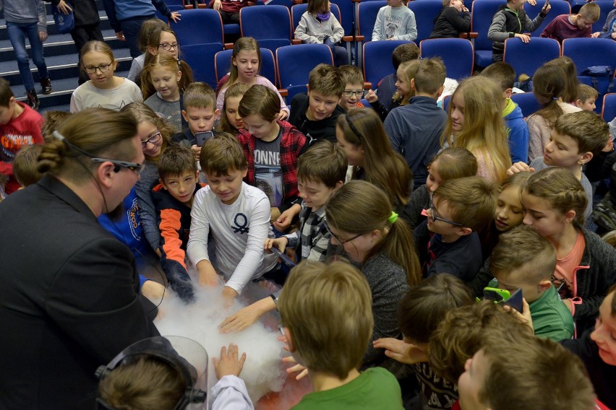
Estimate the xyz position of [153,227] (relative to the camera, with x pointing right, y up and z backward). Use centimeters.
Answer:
(-78, -11, -249)

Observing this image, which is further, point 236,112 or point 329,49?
point 329,49

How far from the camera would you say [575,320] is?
2021 mm

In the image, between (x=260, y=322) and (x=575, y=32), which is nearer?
(x=260, y=322)

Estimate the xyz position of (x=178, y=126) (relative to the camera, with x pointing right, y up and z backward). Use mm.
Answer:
(-896, 545, -3412)

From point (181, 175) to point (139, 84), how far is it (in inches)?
72.6

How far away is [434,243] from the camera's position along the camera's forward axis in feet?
7.11

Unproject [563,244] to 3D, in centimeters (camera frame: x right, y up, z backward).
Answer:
(108, -17, -207)

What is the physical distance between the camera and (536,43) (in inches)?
216

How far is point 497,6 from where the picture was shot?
6488mm

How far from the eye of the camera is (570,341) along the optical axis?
5.38ft

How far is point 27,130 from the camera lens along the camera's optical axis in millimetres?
3275

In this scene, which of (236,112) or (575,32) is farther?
(575,32)

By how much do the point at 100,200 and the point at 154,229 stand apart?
1.09 metres

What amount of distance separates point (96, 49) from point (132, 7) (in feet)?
6.12

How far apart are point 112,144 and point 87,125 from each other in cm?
8

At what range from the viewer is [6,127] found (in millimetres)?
3227

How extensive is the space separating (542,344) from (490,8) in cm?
638

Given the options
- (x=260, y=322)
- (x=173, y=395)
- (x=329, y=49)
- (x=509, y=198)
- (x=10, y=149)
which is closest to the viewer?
(x=173, y=395)

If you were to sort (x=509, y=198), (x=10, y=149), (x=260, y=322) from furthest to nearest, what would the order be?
(x=10, y=149) > (x=509, y=198) > (x=260, y=322)

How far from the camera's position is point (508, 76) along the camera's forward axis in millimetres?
3607

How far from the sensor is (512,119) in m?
3.07

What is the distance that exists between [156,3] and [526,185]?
4489 millimetres
